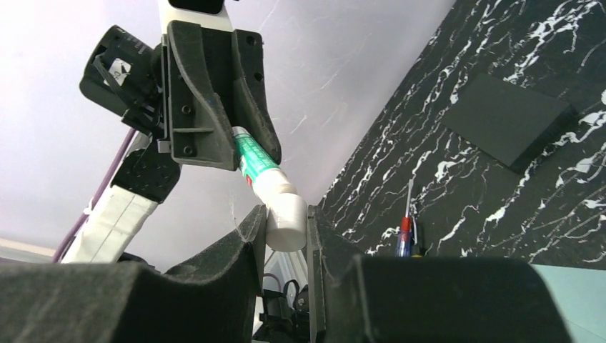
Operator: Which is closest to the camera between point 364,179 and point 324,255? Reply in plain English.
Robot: Of point 364,179 and point 324,255, the lower depth value goes to point 324,255.
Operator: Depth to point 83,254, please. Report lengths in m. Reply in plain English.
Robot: The distance between the lens and point 83,254 is 0.369 meters.
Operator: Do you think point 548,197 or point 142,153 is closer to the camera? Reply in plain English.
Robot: Between point 548,197 and point 142,153, the lens is nearest to point 142,153.
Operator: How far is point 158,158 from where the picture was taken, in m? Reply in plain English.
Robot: The distance between the lens and point 158,158 is 0.324 meters.
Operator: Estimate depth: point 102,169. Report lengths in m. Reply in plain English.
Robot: Looking through the camera, point 102,169 is about 0.677 meters away.
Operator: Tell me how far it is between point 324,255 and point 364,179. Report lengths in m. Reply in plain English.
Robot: Measured in 3D, the distance from point 324,255 to point 364,179 is 0.621 meters.
